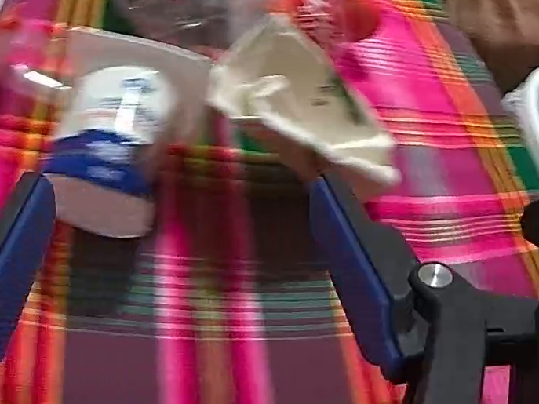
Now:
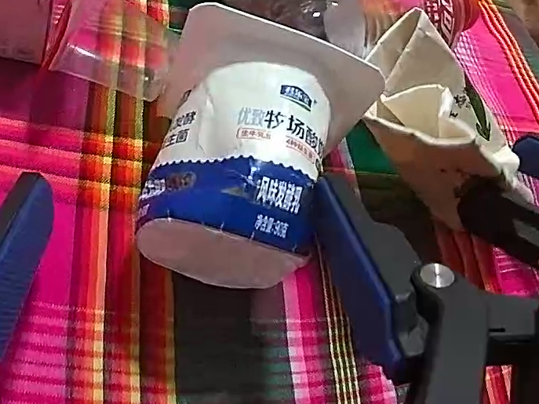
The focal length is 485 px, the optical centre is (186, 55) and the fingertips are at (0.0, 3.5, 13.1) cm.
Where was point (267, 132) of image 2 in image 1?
[112, 112]
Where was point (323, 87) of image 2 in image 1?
[164, 79]
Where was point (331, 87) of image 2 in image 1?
[170, 79]
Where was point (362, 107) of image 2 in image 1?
[198, 93]
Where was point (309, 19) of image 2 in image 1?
[179, 30]
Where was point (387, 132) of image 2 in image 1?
[238, 116]
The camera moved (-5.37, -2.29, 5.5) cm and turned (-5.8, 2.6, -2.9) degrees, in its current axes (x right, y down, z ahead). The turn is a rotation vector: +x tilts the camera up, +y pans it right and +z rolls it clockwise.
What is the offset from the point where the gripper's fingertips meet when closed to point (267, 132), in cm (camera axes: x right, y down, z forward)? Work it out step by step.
In image 1: (112, 112)
Lens distortion: small
Without the rotation = (112, 112) rotated by (5.8, -2.6, 2.9) degrees = (88, 59)
Parallax in x = 88 − 267 = -179 px
Pixels from centre = 88 − 186 = -98 px
Depth = (focal length × move right − pixels from centre × move ahead) ÷ parallax = (485 × (-5.37) − (-98) × 5.5) ÷ (-179) = (-2604.45 − (-539)) ÷ (-179) = -2065.45 ÷ (-179) = 11.5 cm
Right of the camera = (x − centre x) × depth ÷ focal length = (267 − 186) × 11.5 ÷ 485 = 1.9 cm
Down from the camera = (y − centre y) × depth ÷ focal length = (132 − 55) × 11.5 ÷ 485 = 1.8 cm
From the fingertips = (right, down, depth) − fingertips = (1.9, 1.8, 11.5) − (0.0, 3.5, 13.1) = (1.9, -1.7, -1.6) cm
Between the fingers? no
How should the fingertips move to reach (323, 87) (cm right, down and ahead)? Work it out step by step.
In image 1: (164, 79)
Lens distortion: small
Without the rotation = (164, 79) rotated by (5.8, -2.6, 2.9) degrees = (142, 28)
Parallax in x = 142 − 323 = -181 px
Pixels from centre = 142 − 186 = -44 px
Depth = (focal length × move right − pixels from centre × move ahead) ÷ parallax = (485 × (-5.37) − (-44) × 5.5) ÷ (-181) = (-2604.45 − (-242)) ÷ (-181) = -2362.45 ÷ (-181) = 13.1 cm
Right of the camera = (x − centre x) × depth ÷ focal length = (323 − 186) × 13.1 ÷ 485 = 3.7 cm
Down from the camera = (y − centre y) × depth ÷ focal length = (87 − 55) × 13.1 ÷ 485 = 0.9 cm
From the fingertips = (right, down, depth) − fingertips = (3.7, 0.9, 13.1) − (0.0, 3.5, 13.1) = (3.7, -2.6, 0.0) cm
Between the fingers? no
